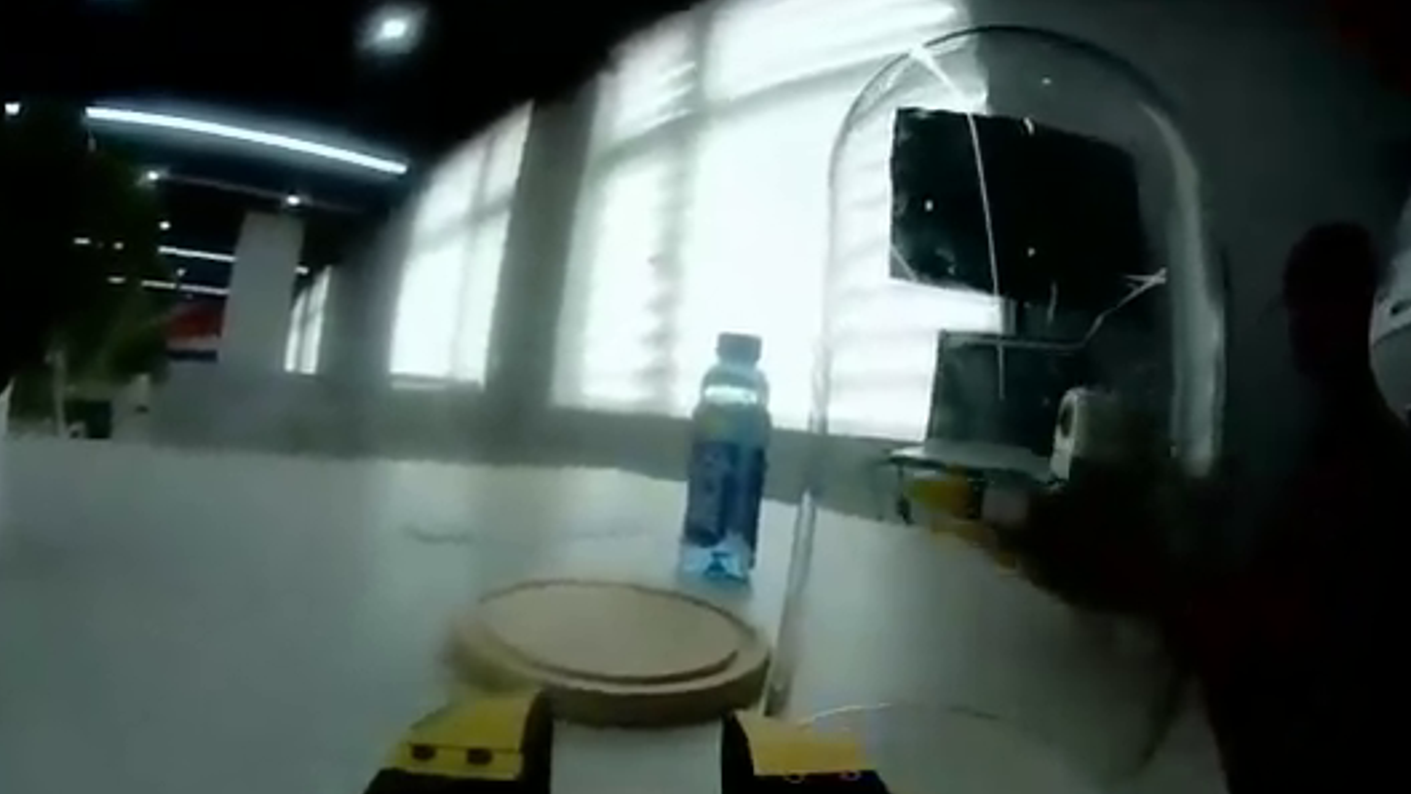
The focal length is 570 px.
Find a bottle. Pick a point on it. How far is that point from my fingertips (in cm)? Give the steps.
Where the fingertips would meet: at (649, 682), depth ≈ 12.4 cm
Bottle: at (722, 461), depth ≈ 47.4 cm
Ahead = object depth − fingertip depth = 47.4 − 12.4 = 35.0 cm
Right of the fingertips ≈ 5.5 cm
Down from the fingertips ≈ -5.3 cm
Total distance = √(ahead² + right² + down²) = √(35.0² + 5.5² + (-5.3)²) = 35.8 cm
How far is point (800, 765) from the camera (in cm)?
9.1
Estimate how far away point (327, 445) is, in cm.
99.1
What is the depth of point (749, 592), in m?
0.474
